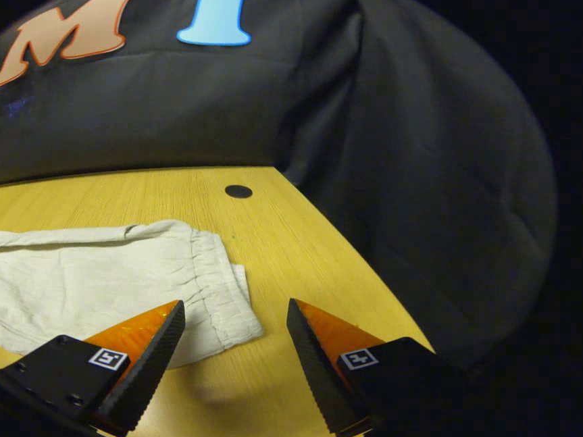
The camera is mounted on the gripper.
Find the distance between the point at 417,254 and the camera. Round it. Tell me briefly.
53 cm, roughly.
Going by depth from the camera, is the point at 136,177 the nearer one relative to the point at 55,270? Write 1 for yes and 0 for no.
0
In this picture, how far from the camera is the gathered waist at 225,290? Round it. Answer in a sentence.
That's 19 cm.
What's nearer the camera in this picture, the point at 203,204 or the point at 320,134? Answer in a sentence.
That's the point at 203,204.
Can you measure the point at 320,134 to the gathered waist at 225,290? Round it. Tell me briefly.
~55 cm
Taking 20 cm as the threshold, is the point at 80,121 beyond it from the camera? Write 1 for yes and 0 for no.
1
